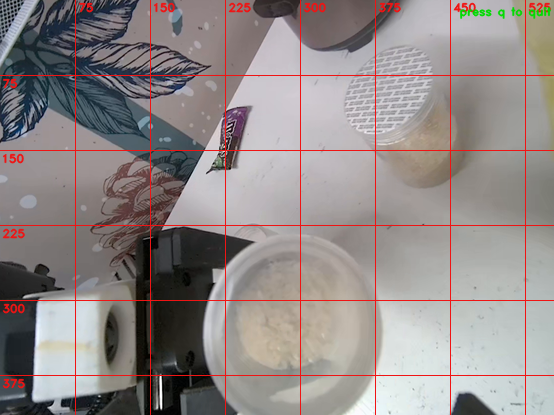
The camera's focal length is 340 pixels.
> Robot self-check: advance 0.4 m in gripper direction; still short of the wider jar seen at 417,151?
No
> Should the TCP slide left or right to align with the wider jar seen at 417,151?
Right
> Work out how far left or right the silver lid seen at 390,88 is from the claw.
0.081 m to the right
